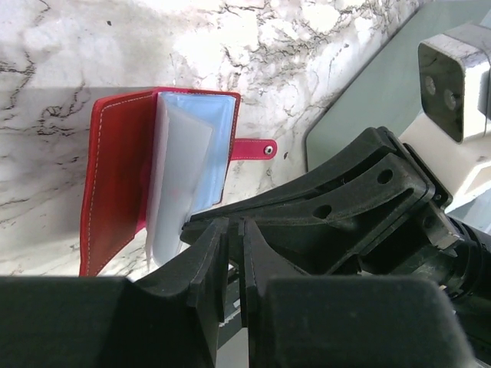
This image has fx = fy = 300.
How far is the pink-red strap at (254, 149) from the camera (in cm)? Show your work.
True span ≈ 2.1 cm
Opposite edges: (254, 139), (254, 159)
Span in pixels = 159 - 139 = 20 px
Distance = focal length * true span / span in pixels = 300 * 2.1 / 20 = 31.5 cm
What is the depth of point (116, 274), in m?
0.232
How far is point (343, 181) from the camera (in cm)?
16.0
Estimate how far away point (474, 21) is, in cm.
42.1
